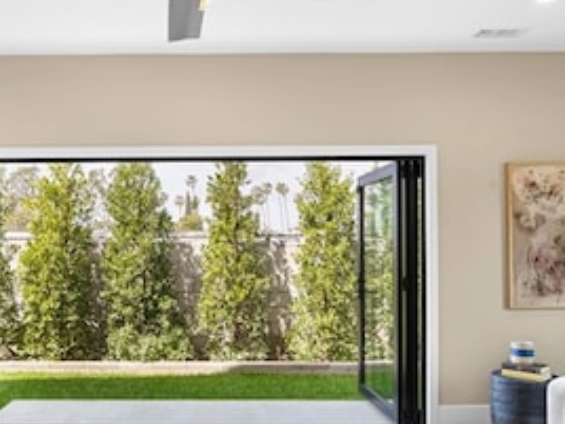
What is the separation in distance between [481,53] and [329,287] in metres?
3.03

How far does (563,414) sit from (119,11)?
3.25m

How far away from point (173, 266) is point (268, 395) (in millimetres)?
1916

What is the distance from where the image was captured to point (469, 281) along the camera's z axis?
15.5 feet

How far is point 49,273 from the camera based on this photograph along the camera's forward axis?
667 centimetres

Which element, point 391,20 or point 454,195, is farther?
point 454,195

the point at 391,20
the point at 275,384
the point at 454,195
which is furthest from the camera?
the point at 275,384

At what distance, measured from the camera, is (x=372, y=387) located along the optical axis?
18.3 feet

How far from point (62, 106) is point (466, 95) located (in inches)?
113

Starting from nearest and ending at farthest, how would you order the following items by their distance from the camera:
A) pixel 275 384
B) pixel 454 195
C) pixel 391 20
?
pixel 391 20
pixel 454 195
pixel 275 384

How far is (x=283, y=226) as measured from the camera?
23.3ft

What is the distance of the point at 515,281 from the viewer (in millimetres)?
4729

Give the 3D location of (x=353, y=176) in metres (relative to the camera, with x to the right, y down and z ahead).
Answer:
(0.71, -0.37, 6.94)

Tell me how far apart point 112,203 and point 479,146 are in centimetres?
380

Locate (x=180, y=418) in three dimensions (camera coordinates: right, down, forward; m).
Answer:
(-0.80, 1.59, 4.85)

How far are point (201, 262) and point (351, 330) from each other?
5.80 ft

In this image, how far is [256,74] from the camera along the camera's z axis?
4.64m

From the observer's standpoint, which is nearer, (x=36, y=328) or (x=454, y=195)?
(x=454, y=195)

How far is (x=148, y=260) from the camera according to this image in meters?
6.85

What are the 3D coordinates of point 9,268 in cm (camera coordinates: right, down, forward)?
(-301, 63, 681)

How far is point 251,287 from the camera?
6.99 meters

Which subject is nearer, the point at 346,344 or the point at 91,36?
the point at 91,36

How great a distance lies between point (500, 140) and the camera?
479 cm
